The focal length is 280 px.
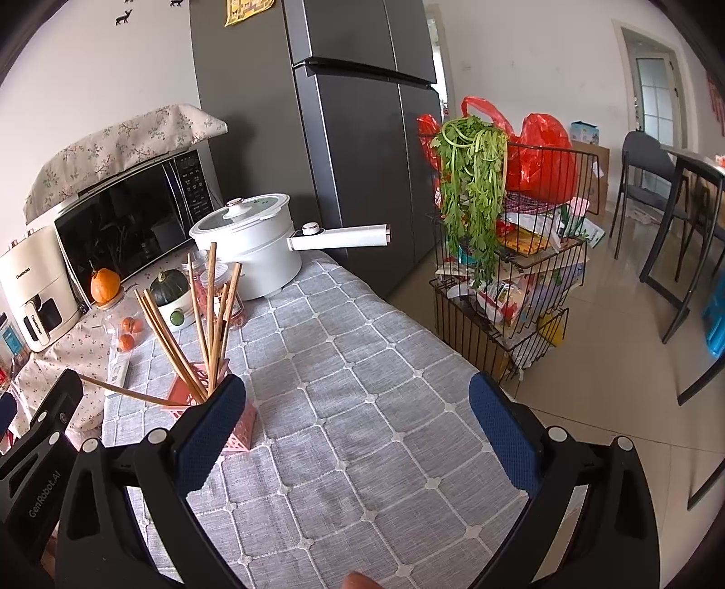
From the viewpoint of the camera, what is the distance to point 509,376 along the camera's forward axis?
23.95 inches

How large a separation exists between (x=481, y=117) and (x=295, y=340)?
494mm

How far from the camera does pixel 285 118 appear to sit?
0.603 metres

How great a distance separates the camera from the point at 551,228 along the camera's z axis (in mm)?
385

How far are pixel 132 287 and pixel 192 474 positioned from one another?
718 mm

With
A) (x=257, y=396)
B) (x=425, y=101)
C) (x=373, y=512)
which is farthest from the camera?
(x=425, y=101)

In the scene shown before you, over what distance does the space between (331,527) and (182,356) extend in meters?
0.259

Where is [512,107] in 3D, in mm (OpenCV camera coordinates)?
(1346, -1676, 1725)

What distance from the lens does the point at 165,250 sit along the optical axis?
0.619 meters

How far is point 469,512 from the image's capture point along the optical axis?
19.5 centimetres

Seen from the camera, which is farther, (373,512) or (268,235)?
(268,235)

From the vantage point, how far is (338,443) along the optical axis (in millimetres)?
295

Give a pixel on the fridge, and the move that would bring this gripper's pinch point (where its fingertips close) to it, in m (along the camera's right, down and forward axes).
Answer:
(344, 135), offset (-0.036, -0.449, 0.489)

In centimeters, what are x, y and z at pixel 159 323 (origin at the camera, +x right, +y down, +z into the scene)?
(-25.0, 3.1, 28.6)

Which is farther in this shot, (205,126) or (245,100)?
(245,100)

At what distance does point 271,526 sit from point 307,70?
32.42 inches

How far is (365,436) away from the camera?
11.75 inches

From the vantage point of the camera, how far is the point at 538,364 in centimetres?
67.5
